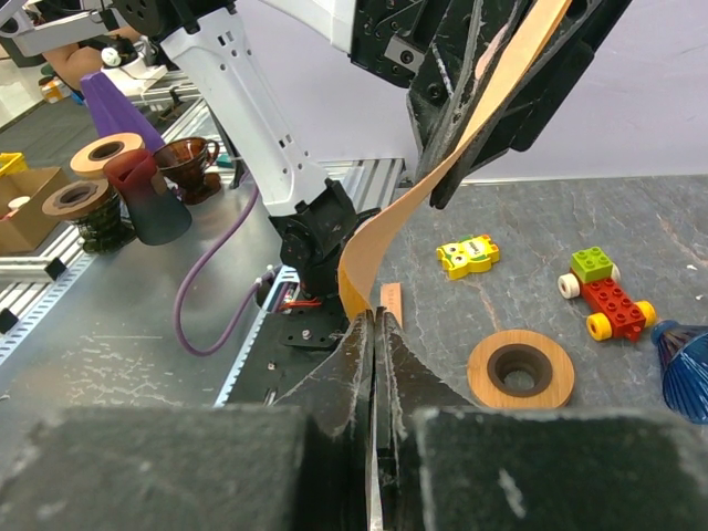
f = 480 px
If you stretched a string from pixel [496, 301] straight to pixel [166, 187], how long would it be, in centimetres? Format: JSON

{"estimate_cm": 54.0}

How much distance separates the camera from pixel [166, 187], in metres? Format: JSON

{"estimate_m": 0.775}

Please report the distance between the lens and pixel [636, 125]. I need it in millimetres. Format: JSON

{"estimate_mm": 685}

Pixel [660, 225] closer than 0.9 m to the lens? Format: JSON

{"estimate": true}

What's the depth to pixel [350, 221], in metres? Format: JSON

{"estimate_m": 0.544}

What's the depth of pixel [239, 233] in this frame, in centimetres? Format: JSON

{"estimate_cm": 76.2}

